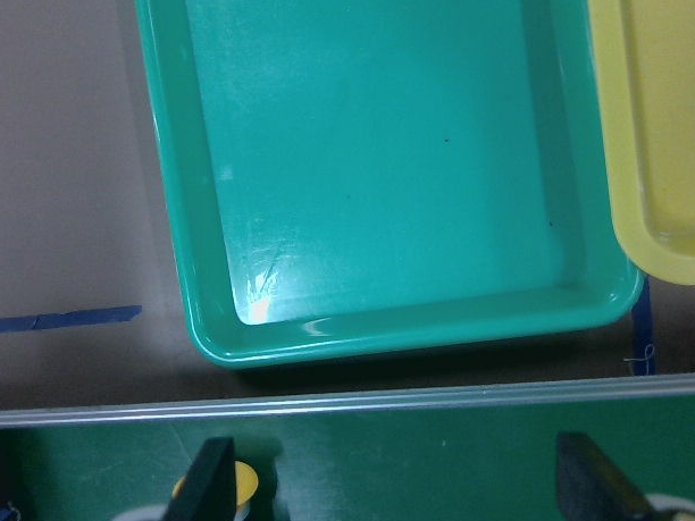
- What is the depth value of point (10, 431)? A rough figure will do.
- Maybe 0.29 metres.
- Give the depth of point (243, 159) relative to the camera. A rough figure will do.
- That's 0.32 metres.
- What's the z-distance of point (147, 504) from the camera? A rough figure will do.
- Its depth is about 0.28 metres.
- How far away does point (558, 223) sit from the point where this was shot? A rough figure will do.
- Maybe 0.29 metres.
